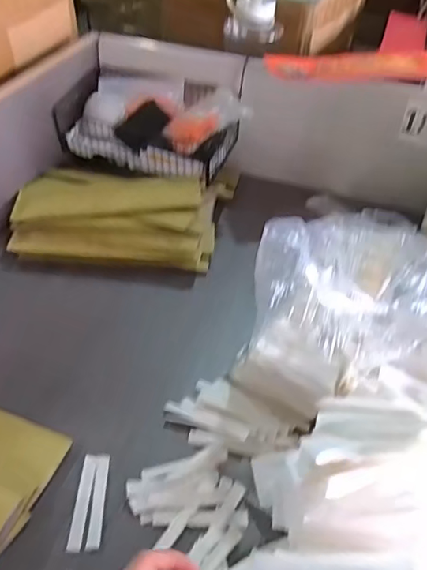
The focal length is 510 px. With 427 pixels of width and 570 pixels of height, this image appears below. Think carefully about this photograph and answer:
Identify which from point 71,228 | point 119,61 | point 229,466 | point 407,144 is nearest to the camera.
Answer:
point 229,466

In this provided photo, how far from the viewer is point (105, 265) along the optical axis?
0.74 metres

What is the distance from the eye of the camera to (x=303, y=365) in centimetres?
54.7

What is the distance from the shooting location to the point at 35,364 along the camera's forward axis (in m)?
0.61

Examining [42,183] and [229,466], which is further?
[42,183]

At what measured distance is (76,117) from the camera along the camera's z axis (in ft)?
2.83

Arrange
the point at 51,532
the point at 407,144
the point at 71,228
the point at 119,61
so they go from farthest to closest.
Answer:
the point at 119,61, the point at 407,144, the point at 71,228, the point at 51,532

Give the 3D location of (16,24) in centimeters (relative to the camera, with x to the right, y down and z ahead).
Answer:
(-29.7, -39.4, 76.7)

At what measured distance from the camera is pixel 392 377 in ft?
1.79

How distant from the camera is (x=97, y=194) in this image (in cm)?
80.2

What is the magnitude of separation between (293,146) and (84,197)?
353 mm

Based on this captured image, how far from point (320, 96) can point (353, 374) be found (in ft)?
1.53

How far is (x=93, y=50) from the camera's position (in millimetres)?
856

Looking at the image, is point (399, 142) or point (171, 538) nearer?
point (171, 538)

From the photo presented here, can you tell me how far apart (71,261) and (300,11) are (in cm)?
58.4

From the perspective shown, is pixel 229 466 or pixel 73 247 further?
pixel 73 247

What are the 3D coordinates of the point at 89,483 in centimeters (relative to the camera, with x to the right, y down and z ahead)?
(-12.6, 20.2, 51.5)

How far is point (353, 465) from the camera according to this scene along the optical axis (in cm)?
40.1

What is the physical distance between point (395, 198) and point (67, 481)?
663 millimetres

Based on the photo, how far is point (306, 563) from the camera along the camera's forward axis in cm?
37.9

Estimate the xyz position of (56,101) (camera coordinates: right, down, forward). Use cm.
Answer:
(-25.0, -29.1, 80.7)

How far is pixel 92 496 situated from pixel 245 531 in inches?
6.06

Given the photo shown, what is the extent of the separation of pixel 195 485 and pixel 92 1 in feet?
7.74
